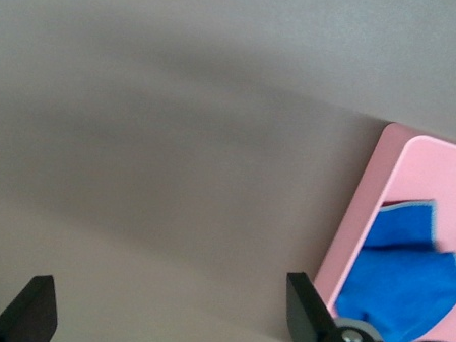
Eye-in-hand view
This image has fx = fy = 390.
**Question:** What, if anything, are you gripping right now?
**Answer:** Nothing between the fingers

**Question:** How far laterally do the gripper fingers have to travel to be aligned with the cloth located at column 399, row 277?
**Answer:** The off-center distance of the cloth located at column 399, row 277 from the gripper centerline is 23.9 cm to the right.

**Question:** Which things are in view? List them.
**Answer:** Pink container, blue cloth, grey surface, black gripper fingers

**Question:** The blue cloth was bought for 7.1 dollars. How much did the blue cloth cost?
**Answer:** 7.1 dollars

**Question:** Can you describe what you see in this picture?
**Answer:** A blue cloth lies in a pink container at the right of a plain grey surface, with two black gripper fingers showing at the bottom edge.

